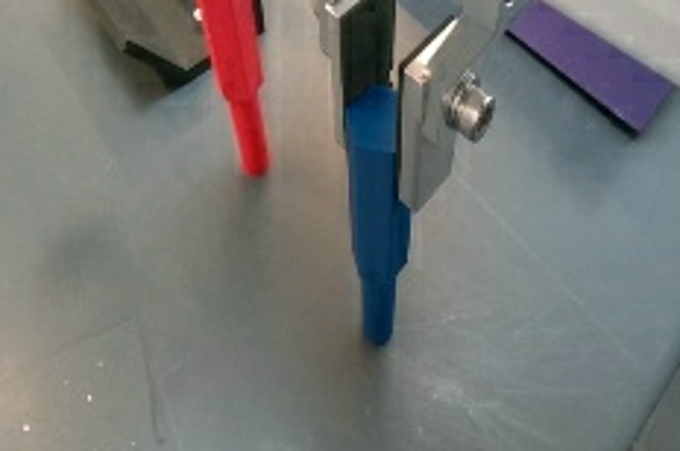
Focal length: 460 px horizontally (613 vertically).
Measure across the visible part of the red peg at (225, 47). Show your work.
Real span ≈ 2.0 cm
Edge pixels: (209, 52), (255, 40)
Span in pixels = √((255 − 209)² + (52 − 40)²) = 48 px
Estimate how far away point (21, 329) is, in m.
0.213
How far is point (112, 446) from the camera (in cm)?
19.3
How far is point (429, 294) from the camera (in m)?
0.227
